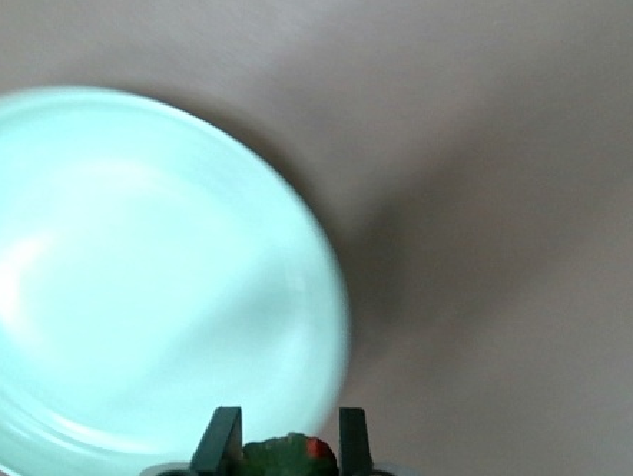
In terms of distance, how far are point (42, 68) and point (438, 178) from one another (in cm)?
17.2

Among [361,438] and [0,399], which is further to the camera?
[0,399]

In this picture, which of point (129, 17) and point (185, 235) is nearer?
point (129, 17)

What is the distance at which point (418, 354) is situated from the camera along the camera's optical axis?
10.45 inches

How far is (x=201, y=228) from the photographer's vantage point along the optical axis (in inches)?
9.55

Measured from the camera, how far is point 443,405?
0.900ft

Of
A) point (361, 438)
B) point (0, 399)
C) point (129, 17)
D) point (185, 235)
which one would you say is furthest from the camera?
point (0, 399)

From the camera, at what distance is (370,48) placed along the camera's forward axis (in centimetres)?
22.1

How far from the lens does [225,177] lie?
23.0 centimetres

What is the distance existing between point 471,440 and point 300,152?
169mm

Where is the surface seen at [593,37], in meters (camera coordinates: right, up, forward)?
(0.110, 0.079, 0.217)

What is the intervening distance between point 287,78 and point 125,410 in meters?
0.177

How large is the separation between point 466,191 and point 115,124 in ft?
0.487

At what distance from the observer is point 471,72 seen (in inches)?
8.77

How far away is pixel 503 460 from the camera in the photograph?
284 mm

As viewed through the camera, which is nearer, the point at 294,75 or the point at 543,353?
the point at 294,75

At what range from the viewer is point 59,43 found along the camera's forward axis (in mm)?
225

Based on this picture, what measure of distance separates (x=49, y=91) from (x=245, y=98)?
0.271 feet

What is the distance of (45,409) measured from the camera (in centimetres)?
27.0

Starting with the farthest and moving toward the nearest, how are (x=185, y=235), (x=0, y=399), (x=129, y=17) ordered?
1. (x=0, y=399)
2. (x=185, y=235)
3. (x=129, y=17)

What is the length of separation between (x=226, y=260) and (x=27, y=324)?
0.101 m

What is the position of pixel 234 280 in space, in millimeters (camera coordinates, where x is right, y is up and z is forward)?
(-37, -19, 250)

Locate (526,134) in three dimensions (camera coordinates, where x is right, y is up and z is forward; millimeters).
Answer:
(88, 43, 230)
